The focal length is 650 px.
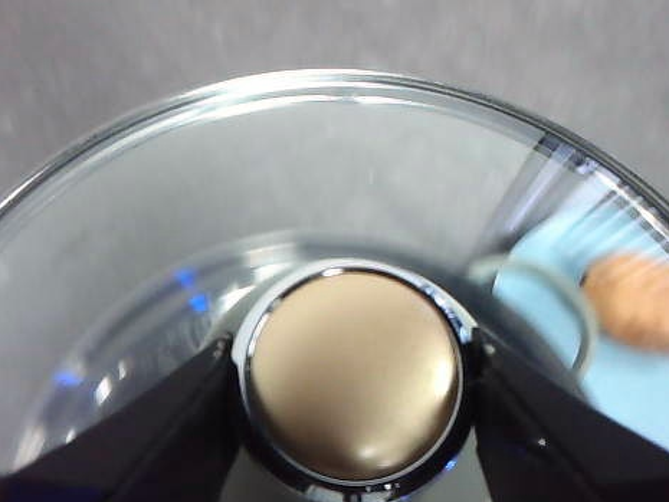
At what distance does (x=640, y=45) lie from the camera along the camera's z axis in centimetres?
55.5

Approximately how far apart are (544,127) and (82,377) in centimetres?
15.3

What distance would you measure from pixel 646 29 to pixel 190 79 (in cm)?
39.8

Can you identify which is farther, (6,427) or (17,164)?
(17,164)

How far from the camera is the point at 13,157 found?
1.610 ft

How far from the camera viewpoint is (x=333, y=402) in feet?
0.343

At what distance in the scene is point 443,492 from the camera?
122 mm

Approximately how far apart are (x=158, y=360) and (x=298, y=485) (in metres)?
0.104

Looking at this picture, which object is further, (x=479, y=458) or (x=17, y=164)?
(x=17, y=164)

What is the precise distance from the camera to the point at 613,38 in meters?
0.558

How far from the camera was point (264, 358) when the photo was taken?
0.356 feet

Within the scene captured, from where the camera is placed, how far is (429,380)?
106mm

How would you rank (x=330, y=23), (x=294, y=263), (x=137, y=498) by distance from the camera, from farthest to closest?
(x=330, y=23) > (x=294, y=263) > (x=137, y=498)

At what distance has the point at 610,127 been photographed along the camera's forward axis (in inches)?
20.26

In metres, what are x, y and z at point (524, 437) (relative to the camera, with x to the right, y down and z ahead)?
(0.027, 0.027, 0.095)

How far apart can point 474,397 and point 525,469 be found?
0.076 ft

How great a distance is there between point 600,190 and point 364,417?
125 millimetres

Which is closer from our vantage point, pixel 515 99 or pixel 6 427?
pixel 6 427

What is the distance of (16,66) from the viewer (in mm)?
530

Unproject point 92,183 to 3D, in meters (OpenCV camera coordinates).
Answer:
(-0.069, -0.020, 0.190)

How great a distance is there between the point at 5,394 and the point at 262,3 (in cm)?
37.1

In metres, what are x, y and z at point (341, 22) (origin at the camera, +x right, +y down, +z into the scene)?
(0.006, -0.200, 0.561)

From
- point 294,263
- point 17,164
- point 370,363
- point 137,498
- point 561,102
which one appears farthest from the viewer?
point 561,102
